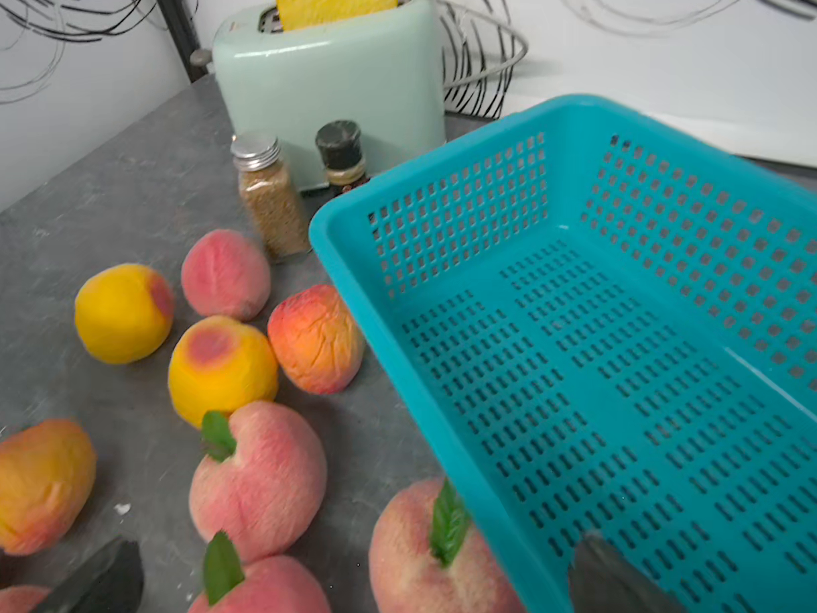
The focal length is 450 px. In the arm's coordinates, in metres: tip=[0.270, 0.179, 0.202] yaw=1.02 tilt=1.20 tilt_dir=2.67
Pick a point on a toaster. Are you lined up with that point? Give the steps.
Toaster: pixel (358, 69)
Going straight down, the gripper lands at: (417, 599)
Error right in the picture ≈ -0.021 m
Error up in the picture ≈ 0.374 m
Picture right, in the arm's axes = (cos(yaw), sin(yaw)) = (cos(1.02), sin(1.02)) = (0.523, 0.852)
Picture up, in the arm's axes = (-sin(yaw), cos(yaw)) = (-0.852, 0.523)
Move = error right × picture right + error up × picture up = -0.021 × (0.523, 0.852) + 0.374 × (-0.852, 0.523) = (-0.330, 0.178) m
Target = tip + move = (0.270, 0.179) + (-0.330, 0.178) = (-0.060, 0.357) m
Length of the move = √((-0.330)² + 0.178²) = 0.375 m
Lined up (within 0.02 m)? 0.375 ≥ 0.02, so no
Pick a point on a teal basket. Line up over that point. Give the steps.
Teal basket: pixel (685, 365)
Going straight down, the gripper lands at: (417, 599)
Error right in the picture ≈ 0.190 m
Error up in the picture ≈ 0.130 m
Picture right, in the arm's axes = (cos(yaw), sin(yaw)) = (cos(1.02), sin(1.02)) = (0.523, 0.852)
Picture up, in the arm's axes = (-sin(yaw), cos(yaw)) = (-0.852, 0.523)
Move = error right × picture right + error up × picture up = 0.190 × (0.523, 0.852) + 0.130 × (-0.852, 0.523) = (-0.011, 0.230) m
Target = tip + move = (0.270, 0.179) + (-0.011, 0.230) = (0.259, 0.409) m
Length of the move = √((-0.011)² + 0.230²) = 0.230 m
Lined up before the move (within 0.02 m)? 0.230 ≥ 0.02, so no
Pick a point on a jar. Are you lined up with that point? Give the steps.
Jar: pixel (265, 184)
Going straight down, the gripper lands at: (417, 599)
Error right in the picture ≈ -0.111 m
Error up in the picture ≈ 0.280 m
Picture right, in the arm's axes = (cos(yaw), sin(yaw)) = (cos(1.02), sin(1.02)) = (0.523, 0.852)
Picture up, in the arm's axes = (-sin(yaw), cos(yaw)) = (-0.852, 0.523)
Move = error right × picture right + error up × picture up = -0.111 × (0.523, 0.852) + 0.280 × (-0.852, 0.523) = (-0.297, 0.052) m
Target = tip + move = (0.270, 0.179) + (-0.297, 0.052) = (-0.027, 0.231) m
Length of the move = √((-0.297)² + 0.052²) = 0.302 m
Lined up (within 0.02 m)? 0.302 ≥ 0.02, so no
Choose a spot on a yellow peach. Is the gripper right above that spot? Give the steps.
Yellow peach: pixel (28, 488)
Going straight down, the gripper lands at: (417, 599)
Error right in the picture ≈ -0.234 m
Error up in the picture ≈ 0.056 m
Picture right, in the arm's axes = (cos(yaw), sin(yaw)) = (cos(1.02), sin(1.02)) = (0.523, 0.852)
Picture up, in the arm's axes = (-sin(yaw), cos(yaw)) = (-0.852, 0.523)
Move = error right × picture right + error up × picture up = -0.234 × (0.523, 0.852) + 0.056 × (-0.852, 0.523) = (-0.170, -0.170) m
Target = tip + move = (0.270, 0.179) + (-0.170, -0.170) = (0.100, 0.009) m
Length of the move = √((-0.170)² + (-0.170)²) = 0.240 m
Lined up (within 0.02 m)? 0.240 ≥ 0.02, so no
